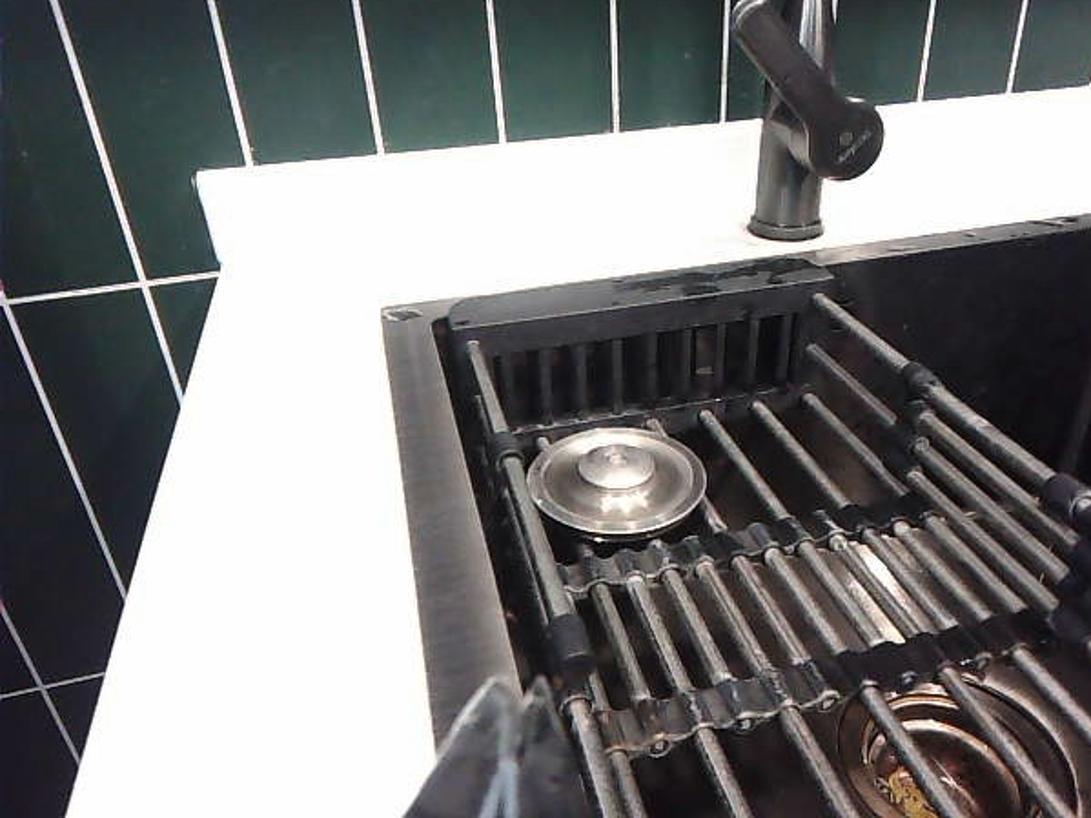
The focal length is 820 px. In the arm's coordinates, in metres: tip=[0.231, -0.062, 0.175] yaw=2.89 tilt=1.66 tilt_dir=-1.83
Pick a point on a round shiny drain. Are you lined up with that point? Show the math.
Round shiny drain: pixel (612, 481)
Where the gripper would land if it went straight down: below the image
Offset right in the image ≈ 0.004 m
Offset up in the image ≈ 0.262 m
Image right, in the arm's axes = (cos(yaw), sin(yaw)) = (cos(2.89), sin(2.89)) = (-0.969, 0.249)
Image up, in the arm's axes = (-sin(yaw), cos(yaw)) = (-0.249, -0.969)
Move = offset right × image right + offset up × image up = 0.004 × (-0.969, 0.249) + 0.262 × (-0.249, -0.969) = (-0.069, -0.253) m
New position = tip + move = (0.231, -0.062) + (-0.069, -0.253) = (0.162, -0.315) m
Distance to move = √((-0.069)² + (-0.253)²) = 0.262 m
Lined up (within 0.02 m)? 0.262 ≥ 0.02, so no
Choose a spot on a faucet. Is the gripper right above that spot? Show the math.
Faucet: pixel (820, 133)
Where the gripper would land if it went straight down: below the image
Offset right in the image ≈ 0.123 m
Offset up in the image ≈ 0.381 m
Image right, in the arm's axes = (cos(yaw), sin(yaw)) = (cos(2.89), sin(2.89)) = (-0.969, 0.249)
Image up, in the arm's axes = (-sin(yaw), cos(yaw)) = (-0.249, -0.969)
Move = offset right × image right + offset up × image up = 0.123 × (-0.969, 0.249) + 0.381 × (-0.249, -0.969) = (-0.214, -0.339) m
New position = tip + move = (0.231, -0.062) + (-0.214, -0.339) = (0.017, -0.401) m
Distance to move = √((-0.214)² + (-0.339)²) = 0.401 m
Lined up (within 0.02 m)? 0.401 ≥ 0.02, so no
